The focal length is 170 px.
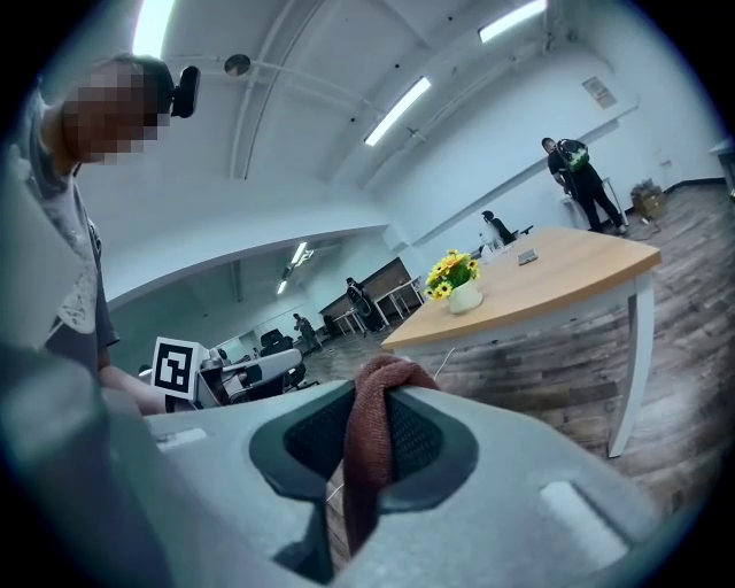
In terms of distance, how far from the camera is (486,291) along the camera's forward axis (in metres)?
0.533

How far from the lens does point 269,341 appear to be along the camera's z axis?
7.351 ft

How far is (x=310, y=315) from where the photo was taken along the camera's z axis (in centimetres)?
525.5

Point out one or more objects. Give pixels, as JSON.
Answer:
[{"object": "reddish-brown cloth", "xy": [370, 461]}]

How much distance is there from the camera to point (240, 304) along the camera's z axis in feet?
15.778

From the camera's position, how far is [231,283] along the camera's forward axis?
14.502 feet

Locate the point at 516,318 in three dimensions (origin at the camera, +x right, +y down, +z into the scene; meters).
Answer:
(0.317, 0.053, 0.308)

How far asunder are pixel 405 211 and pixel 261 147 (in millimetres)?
2952

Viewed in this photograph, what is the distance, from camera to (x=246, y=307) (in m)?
4.899

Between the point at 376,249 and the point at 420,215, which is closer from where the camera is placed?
the point at 420,215

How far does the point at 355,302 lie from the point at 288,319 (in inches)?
95.80

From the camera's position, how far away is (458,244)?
323.3 cm

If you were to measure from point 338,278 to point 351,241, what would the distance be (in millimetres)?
1309

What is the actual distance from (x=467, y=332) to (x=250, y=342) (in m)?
6.059

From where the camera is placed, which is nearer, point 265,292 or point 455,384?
point 455,384

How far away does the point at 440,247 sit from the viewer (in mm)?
3508

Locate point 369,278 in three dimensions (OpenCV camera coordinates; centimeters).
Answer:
(-0.4, -45.0, 498.1)

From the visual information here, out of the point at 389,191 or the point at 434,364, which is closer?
the point at 434,364
